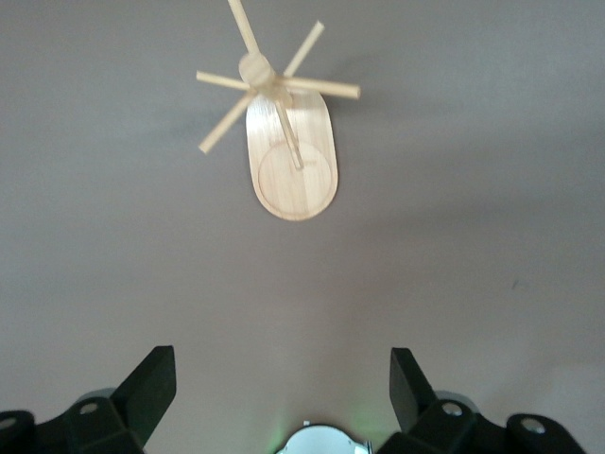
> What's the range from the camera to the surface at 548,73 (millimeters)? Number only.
551
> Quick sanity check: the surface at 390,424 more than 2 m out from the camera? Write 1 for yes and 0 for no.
0
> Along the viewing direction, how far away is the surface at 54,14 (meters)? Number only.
0.546
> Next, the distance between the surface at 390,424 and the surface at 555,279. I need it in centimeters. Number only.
40.7
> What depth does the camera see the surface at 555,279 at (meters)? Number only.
0.633
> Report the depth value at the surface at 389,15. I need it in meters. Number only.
0.536
